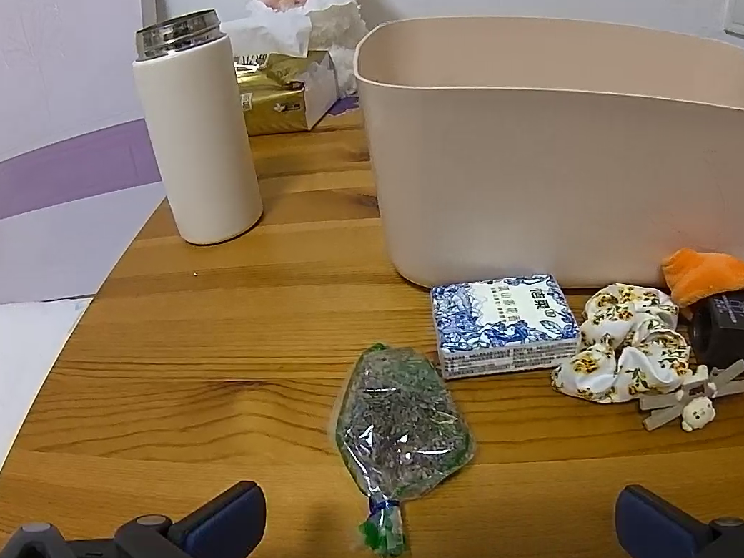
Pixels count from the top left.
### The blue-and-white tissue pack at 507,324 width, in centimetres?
6.1 cm

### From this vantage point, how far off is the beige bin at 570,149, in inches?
8.0 in

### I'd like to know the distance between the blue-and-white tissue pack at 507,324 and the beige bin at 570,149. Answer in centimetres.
7.9 cm

